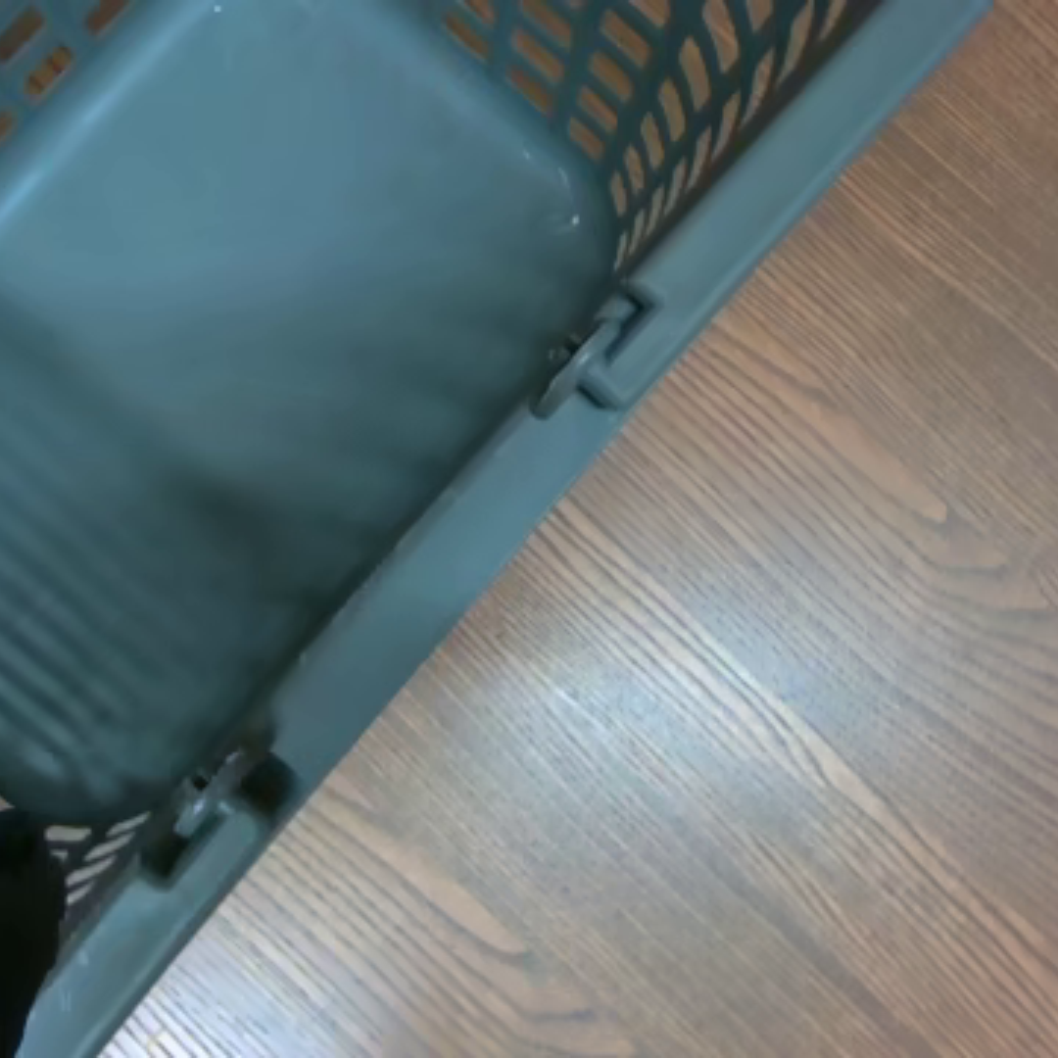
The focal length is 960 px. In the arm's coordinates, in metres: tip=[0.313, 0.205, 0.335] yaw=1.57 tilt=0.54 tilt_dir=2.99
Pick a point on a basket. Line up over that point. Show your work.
Basket: pixel (142, 312)
Where the gripper would land: (461, 659)
Gap right in the image ≈ -0.147 m
Gap up in the image ≈ 0.157 m
Image right, in the arm's axes = (cos(yaw), sin(yaw)) = (cos(1.57), sin(1.57)) = (0.001, 1.000)
Image up, in the arm's axes = (-sin(yaw), cos(yaw)) = (-1.000, 0.001)
Move = gap right × image right + gap up × image up = -0.147 × (0.001, 1.000) + 0.157 × (-1.000, 0.001) = (-0.157, -0.147) m
Target = tip + move = (0.313, 0.205) + (-0.157, -0.147) = (0.156, 0.058) m
Distance to move = √((-0.157)² + (-0.147)²) = 0.215 m
Lined up already (within 0.02 m)? 0.215 ≥ 0.02, so no
